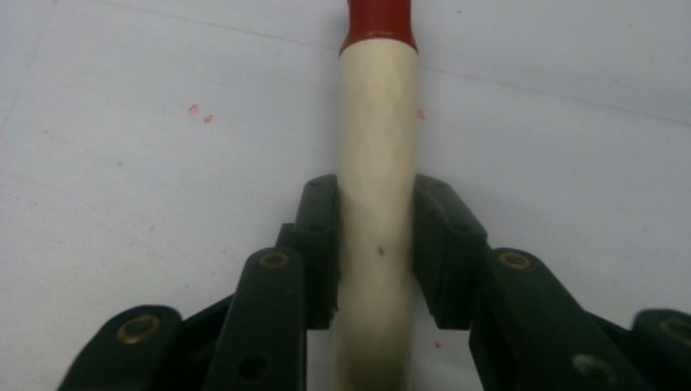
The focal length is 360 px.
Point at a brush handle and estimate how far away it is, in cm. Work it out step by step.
Position in the image: (375, 163)
Opposite edges: (340, 194), (412, 196)
Apparent size = sqrt((412 - 340)^2 + (196 - 194)^2) = 72 px
Real size ≈ 1.8 cm
Depth = focal length * real size / apparent size = 360 * 1.8 / 72 = 9.0 cm
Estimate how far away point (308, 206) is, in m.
0.08
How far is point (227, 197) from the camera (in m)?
0.12
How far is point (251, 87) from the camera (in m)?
0.12
